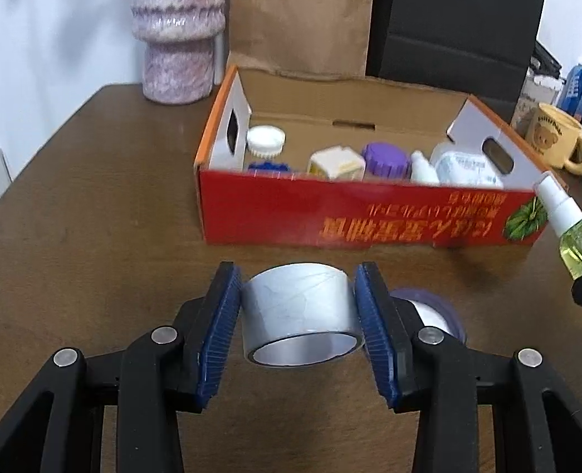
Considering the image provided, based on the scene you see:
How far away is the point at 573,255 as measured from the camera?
0.502 feet

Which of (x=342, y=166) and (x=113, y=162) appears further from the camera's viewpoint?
(x=113, y=162)

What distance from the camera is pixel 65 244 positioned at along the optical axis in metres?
0.24

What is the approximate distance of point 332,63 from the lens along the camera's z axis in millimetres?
431

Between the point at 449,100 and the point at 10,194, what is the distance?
54.6cm

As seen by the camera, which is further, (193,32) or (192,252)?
(193,32)

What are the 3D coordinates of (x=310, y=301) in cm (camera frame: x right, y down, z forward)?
(0.6, 2.0, 10.6)

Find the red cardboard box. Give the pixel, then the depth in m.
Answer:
(355, 213), 0.240 m

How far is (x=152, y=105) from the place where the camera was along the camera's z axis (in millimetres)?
427

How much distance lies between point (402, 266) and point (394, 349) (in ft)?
0.65

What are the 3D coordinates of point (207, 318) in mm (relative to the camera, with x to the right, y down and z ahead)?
(-21, 21, 83)

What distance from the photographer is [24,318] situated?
183mm

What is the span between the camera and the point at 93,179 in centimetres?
29.8

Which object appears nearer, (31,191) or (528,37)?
(31,191)

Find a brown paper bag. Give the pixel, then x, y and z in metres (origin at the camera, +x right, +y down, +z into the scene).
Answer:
(299,1), at (0.011, -0.310, 0.379)

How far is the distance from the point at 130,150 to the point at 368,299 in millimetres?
333

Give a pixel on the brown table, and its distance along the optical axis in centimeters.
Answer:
(77, 229), 24.9 centimeters

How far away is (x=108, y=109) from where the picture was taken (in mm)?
407

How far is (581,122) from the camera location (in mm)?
526

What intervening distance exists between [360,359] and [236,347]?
7.6 centimetres
